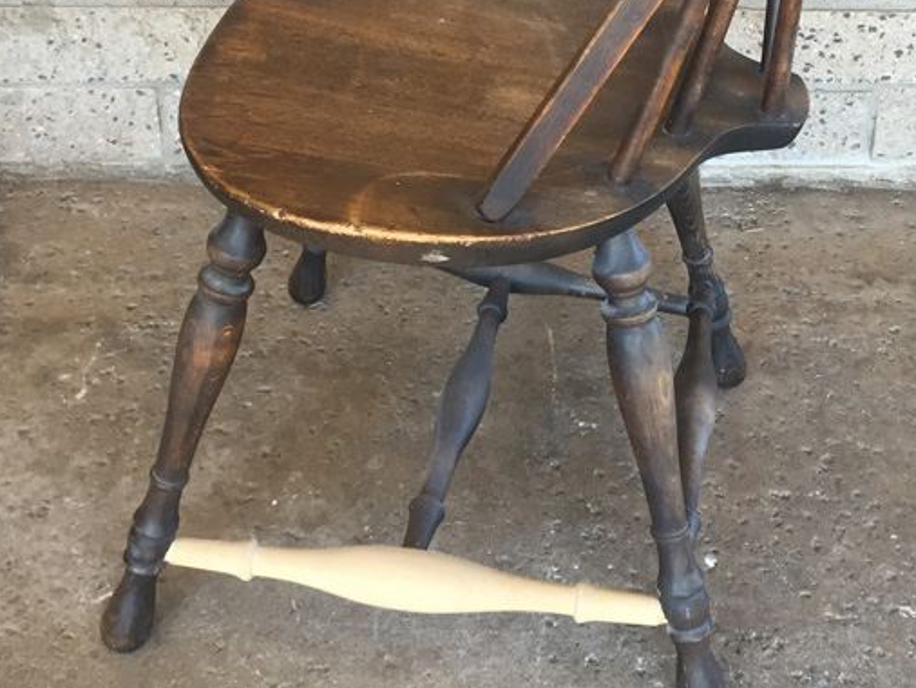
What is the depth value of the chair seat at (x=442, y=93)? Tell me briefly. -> Approximately 1.42m.
